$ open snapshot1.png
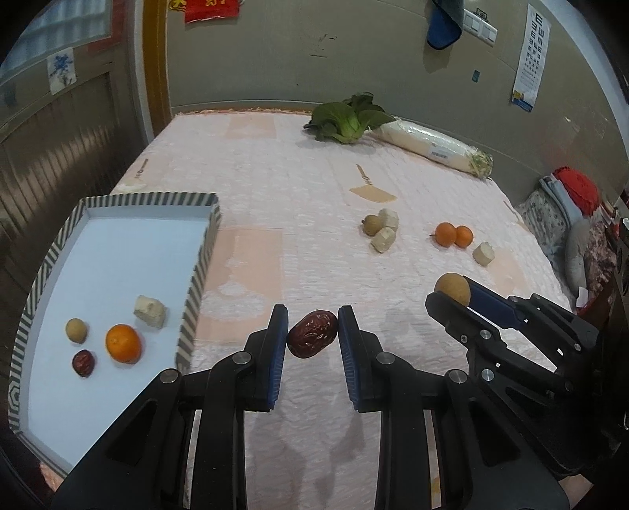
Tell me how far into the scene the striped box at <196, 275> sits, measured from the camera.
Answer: 19.3 cm
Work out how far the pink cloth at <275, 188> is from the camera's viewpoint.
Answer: 32.8 cm
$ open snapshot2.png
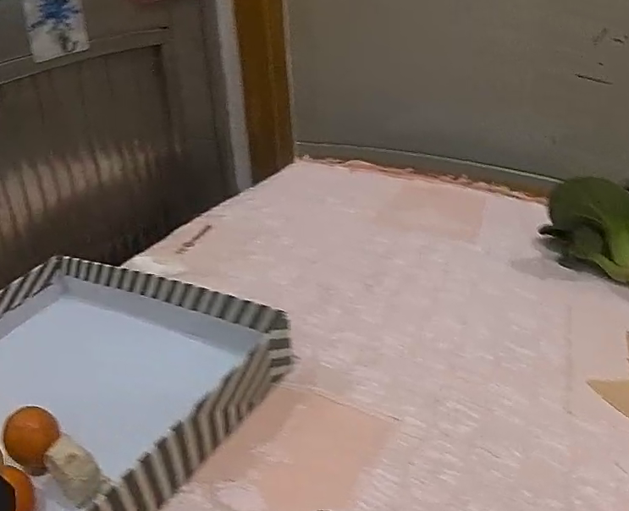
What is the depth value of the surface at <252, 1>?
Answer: 74.3 cm
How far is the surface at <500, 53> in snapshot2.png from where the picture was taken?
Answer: 68.1 cm
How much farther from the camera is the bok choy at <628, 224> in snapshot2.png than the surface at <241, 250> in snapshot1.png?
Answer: 14.6 cm
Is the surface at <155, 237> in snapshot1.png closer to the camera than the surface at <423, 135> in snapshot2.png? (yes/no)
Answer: yes
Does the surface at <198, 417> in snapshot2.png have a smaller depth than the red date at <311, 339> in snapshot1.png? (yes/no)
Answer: no
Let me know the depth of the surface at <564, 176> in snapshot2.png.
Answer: 70.8 cm
